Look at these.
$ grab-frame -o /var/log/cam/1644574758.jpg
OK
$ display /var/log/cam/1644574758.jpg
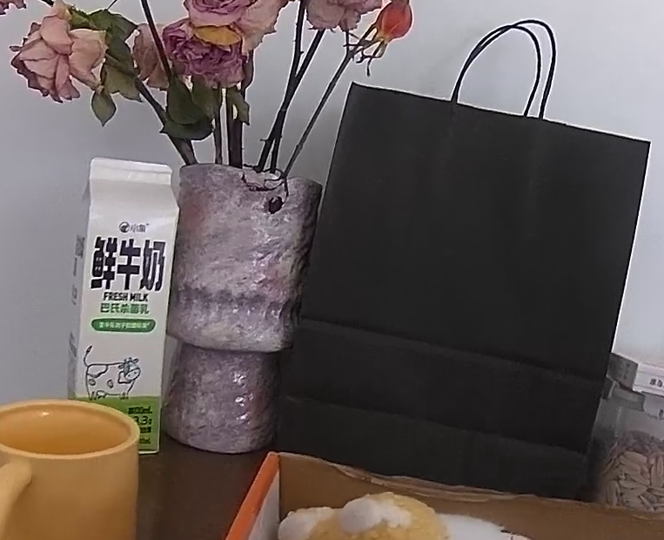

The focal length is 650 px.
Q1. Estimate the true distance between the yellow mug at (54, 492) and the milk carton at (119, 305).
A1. About 21.4cm

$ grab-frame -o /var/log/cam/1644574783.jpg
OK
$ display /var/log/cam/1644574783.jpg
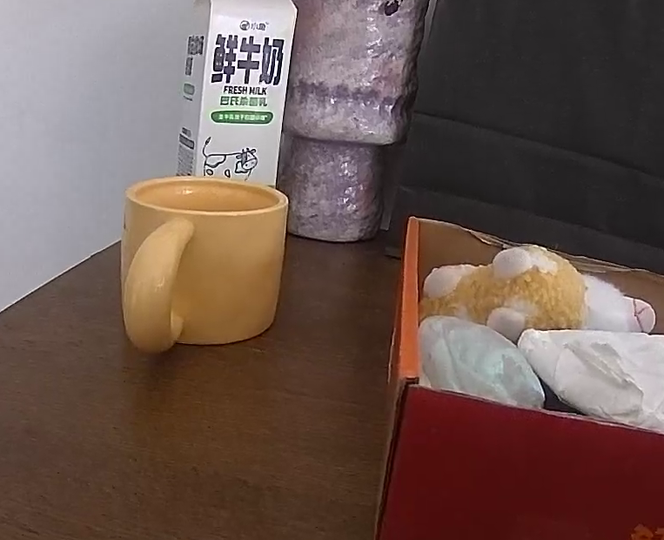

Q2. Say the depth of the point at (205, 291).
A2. About 34.6cm

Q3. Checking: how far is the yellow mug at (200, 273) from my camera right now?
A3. About 34.1cm

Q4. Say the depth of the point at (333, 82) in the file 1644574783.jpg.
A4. About 53.5cm

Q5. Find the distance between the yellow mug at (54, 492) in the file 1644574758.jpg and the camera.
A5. About 29.1cm

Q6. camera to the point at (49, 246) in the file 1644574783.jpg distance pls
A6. About 77.5cm

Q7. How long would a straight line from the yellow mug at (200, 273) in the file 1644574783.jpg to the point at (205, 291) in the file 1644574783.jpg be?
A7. About 1.1cm

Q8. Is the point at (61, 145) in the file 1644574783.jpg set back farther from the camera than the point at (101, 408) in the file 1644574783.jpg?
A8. Yes

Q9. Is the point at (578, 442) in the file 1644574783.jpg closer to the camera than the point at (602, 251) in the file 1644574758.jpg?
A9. Yes

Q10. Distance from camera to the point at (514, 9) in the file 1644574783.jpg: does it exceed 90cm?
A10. No

